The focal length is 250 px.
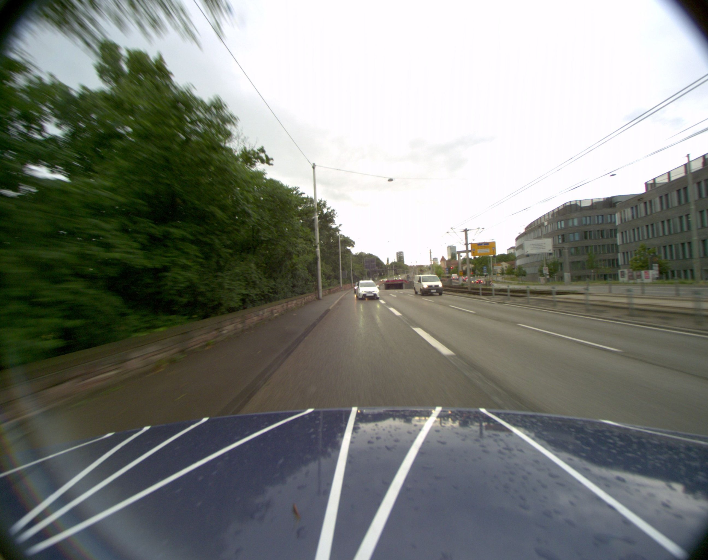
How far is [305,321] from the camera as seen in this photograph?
401 inches

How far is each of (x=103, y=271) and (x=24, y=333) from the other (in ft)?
7.68

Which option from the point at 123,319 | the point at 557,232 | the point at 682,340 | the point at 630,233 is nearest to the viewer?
the point at 123,319

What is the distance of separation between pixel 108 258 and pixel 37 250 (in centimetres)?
92

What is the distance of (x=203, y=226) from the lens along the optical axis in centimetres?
693

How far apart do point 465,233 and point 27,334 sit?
3372cm

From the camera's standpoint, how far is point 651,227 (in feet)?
126

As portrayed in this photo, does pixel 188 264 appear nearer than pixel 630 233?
Yes

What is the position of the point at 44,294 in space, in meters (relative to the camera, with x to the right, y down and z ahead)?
(-4.67, 0.17, 3.74)

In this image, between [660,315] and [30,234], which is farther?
[660,315]

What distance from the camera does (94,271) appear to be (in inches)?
189

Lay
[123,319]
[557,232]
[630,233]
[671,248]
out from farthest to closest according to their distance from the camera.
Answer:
[557,232] → [630,233] → [671,248] → [123,319]

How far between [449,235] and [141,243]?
31.1m

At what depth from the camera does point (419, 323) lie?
972cm

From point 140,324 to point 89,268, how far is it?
2.60 metres

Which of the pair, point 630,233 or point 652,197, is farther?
point 630,233

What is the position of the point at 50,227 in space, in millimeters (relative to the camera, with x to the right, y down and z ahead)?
(-4666, -851, 3807)

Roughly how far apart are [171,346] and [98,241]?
2.18 m

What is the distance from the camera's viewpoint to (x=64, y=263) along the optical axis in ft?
12.9

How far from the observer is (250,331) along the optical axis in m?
8.29

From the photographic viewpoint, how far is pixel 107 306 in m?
4.55

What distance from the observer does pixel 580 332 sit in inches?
291

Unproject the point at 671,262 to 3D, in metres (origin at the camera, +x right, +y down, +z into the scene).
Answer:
(45.11, -2.96, 35.47)
